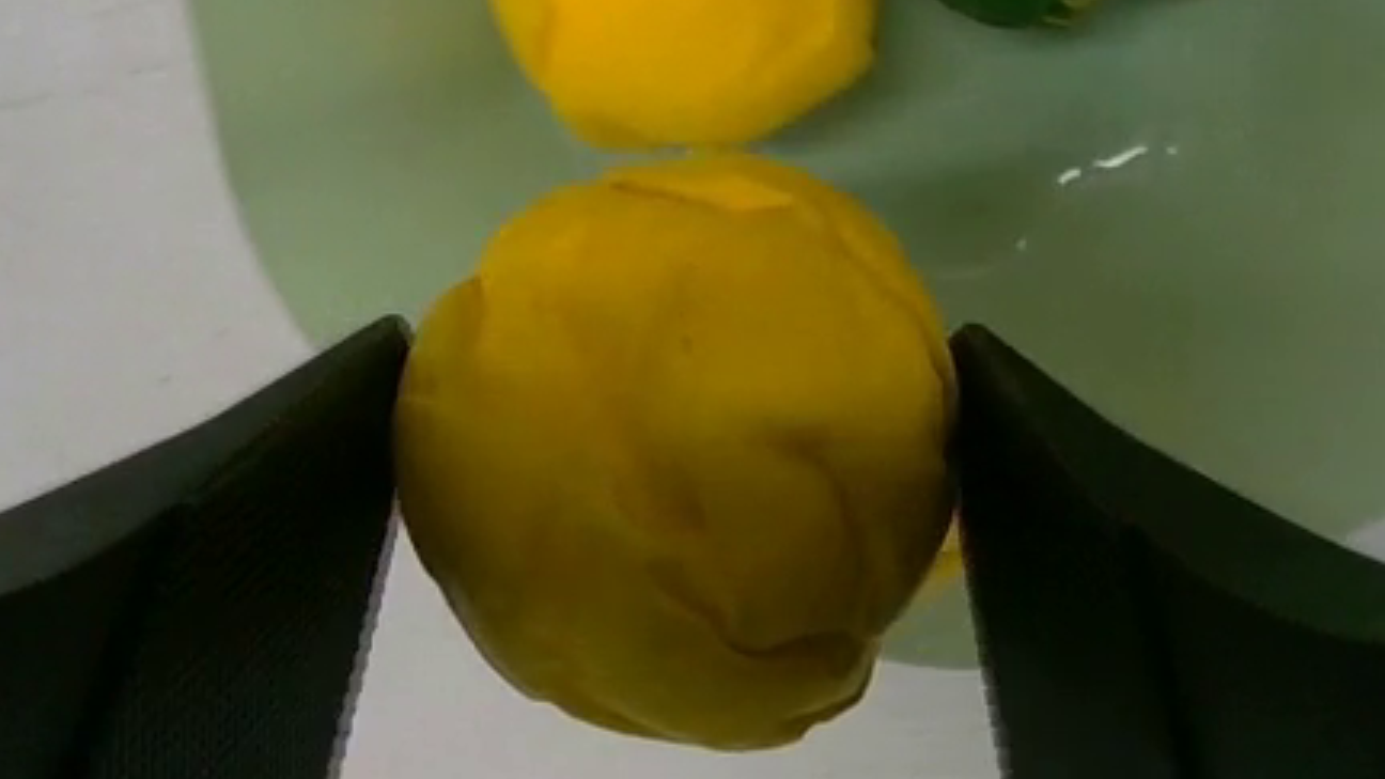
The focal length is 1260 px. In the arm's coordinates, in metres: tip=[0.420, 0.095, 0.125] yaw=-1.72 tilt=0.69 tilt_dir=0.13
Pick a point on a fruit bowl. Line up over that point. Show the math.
Fruit bowl: pixel (1284, 206)
Spot straight below the gripper: (678, 351)
Offset right in the image ≈ 0.082 m
Offset up in the image ≈ 0.003 m
Image right, in the arm's axes = (cos(yaw), sin(yaw)) = (cos(-1.72), sin(-1.72)) = (-0.149, -0.989)
Image up, in the arm's axes = (-sin(yaw), cos(yaw)) = (0.989, -0.149)
Move = offset right × image right + offset up × image up = 0.082 × (-0.149, -0.989) + 0.003 × (0.989, -0.149) = (-0.009, -0.082) m
New position = tip + move = (0.420, 0.095) + (-0.009, -0.082) = (0.411, 0.013) m
Distance to move = √((-0.009)² + (-0.082)²) = 0.082 m
Lined up already (within 0.02 m)? 0.082 ≥ 0.02, so no
